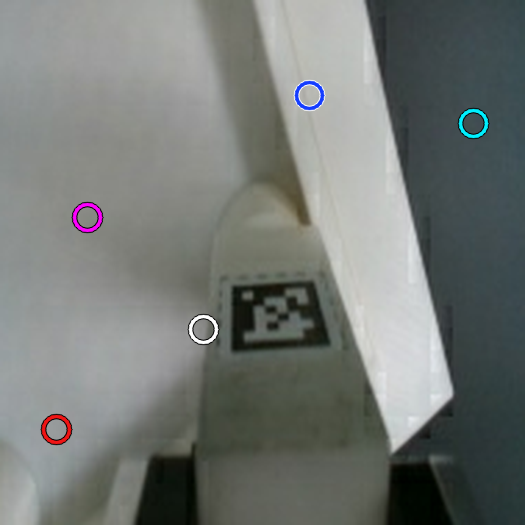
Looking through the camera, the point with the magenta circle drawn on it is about 0.155 meters away.
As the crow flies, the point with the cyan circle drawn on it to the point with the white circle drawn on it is 0.108 meters.
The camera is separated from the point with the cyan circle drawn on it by 0.162 meters.
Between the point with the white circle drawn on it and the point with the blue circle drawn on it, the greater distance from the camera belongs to the point with the white circle drawn on it.
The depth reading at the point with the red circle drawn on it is 0.166 meters.
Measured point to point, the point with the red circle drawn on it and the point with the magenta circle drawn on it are 0.048 meters apart.
